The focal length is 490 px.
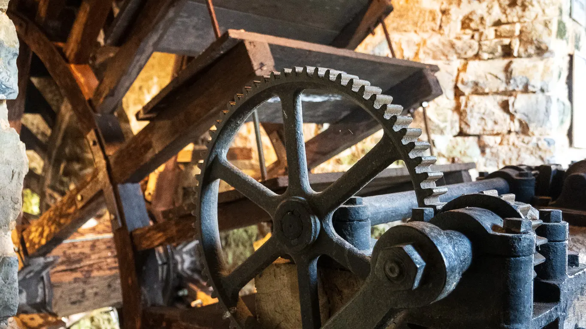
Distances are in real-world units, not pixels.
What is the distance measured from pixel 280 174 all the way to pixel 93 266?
1384 mm

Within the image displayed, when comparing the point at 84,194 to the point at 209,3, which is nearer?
the point at 209,3

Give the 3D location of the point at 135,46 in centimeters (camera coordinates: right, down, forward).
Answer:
(-70, -53, 216)

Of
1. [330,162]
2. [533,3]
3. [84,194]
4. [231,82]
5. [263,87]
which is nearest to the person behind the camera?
[263,87]

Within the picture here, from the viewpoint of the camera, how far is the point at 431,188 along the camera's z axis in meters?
1.01

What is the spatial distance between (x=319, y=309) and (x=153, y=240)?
1.36 meters

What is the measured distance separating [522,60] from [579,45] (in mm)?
518

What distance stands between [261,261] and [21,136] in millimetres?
3711

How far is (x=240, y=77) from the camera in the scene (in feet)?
5.88

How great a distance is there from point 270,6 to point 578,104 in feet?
7.76

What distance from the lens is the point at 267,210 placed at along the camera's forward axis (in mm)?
1276

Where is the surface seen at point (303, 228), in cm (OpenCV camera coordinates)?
(3, 15, 113)

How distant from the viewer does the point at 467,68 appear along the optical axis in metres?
3.46

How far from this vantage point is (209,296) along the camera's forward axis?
3.89 meters

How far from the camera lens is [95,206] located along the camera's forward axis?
2615 mm

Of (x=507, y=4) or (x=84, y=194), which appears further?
(x=507, y=4)

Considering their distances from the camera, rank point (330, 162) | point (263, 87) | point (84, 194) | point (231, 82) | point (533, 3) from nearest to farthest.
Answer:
point (263, 87) → point (231, 82) → point (84, 194) → point (533, 3) → point (330, 162)

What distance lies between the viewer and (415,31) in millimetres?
3578

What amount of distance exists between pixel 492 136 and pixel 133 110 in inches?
121

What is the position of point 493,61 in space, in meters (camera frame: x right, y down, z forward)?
(1.39, -0.72, 3.38)

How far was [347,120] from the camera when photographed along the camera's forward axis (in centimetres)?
293

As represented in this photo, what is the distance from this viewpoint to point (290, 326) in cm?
137

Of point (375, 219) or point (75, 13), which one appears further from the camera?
point (75, 13)
